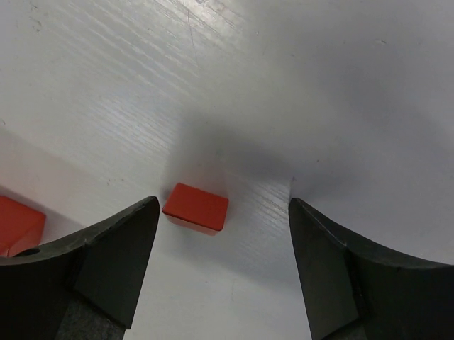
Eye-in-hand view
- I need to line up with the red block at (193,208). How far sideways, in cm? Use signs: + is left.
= 1.4
